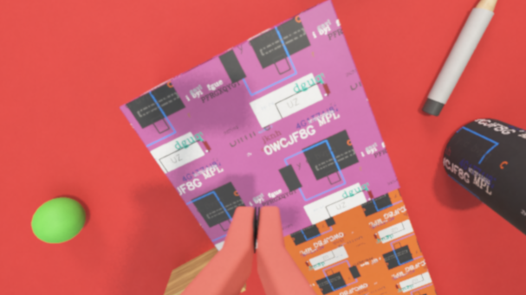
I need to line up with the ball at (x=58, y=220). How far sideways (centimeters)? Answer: 19.1 centimeters left
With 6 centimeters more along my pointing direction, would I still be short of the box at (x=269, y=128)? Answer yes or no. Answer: yes
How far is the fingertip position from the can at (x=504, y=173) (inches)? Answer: 8.2 inches
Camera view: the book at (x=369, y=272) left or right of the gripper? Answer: right
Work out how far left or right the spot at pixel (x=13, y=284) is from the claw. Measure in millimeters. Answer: 293 millimeters left
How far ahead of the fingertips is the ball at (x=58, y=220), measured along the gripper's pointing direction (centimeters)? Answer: 11.0 centimeters
